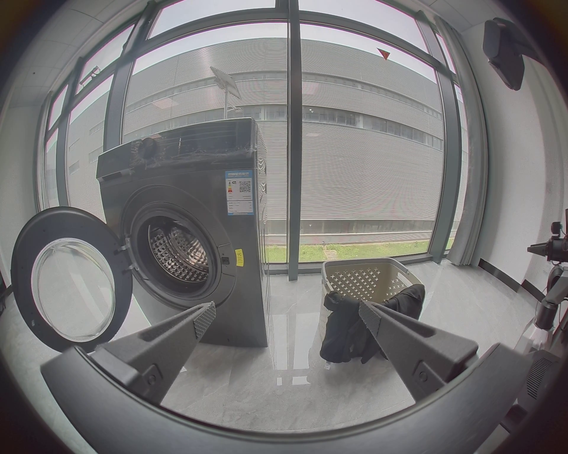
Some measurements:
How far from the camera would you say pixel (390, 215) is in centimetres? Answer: roughly 110.3cm
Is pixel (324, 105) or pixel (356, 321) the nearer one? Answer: pixel (356, 321)
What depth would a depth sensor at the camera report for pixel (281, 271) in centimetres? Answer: roughly 111.8cm
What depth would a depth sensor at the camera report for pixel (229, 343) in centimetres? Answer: roughly 54.0cm
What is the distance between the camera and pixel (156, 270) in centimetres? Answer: roughly 46.7cm
